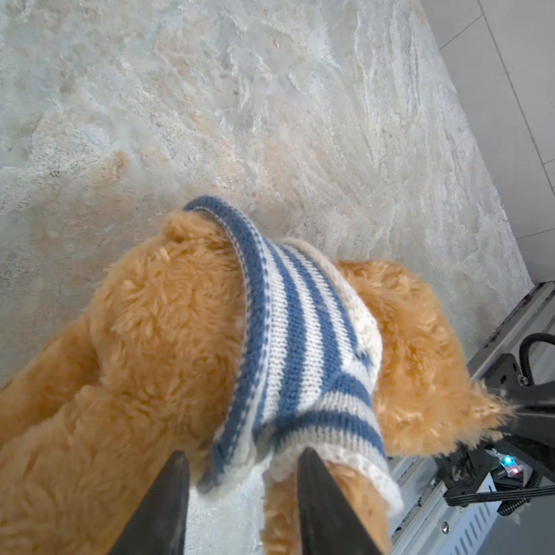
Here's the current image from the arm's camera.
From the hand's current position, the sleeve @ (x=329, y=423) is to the right.
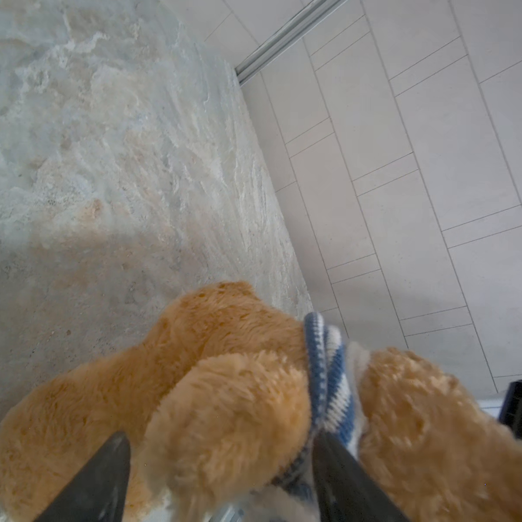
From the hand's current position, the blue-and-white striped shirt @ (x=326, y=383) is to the right.
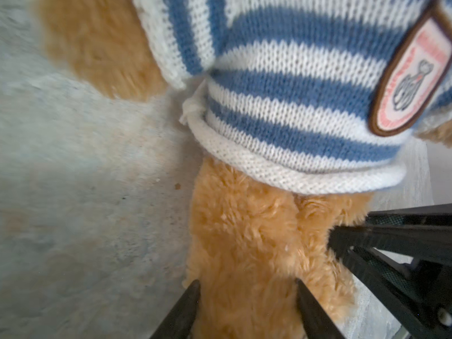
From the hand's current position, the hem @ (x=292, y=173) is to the right.
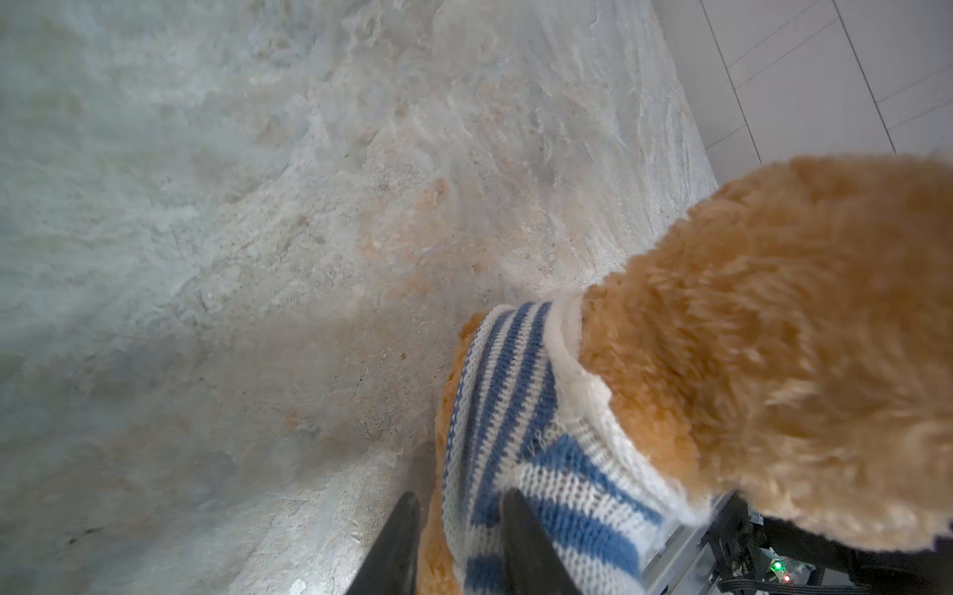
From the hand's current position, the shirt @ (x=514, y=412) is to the right.
